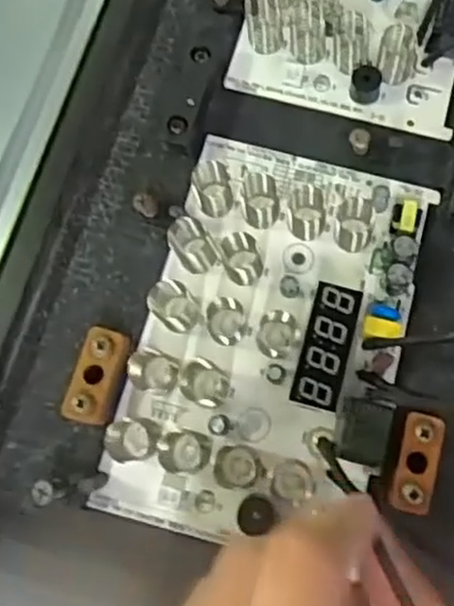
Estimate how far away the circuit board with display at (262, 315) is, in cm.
24.0
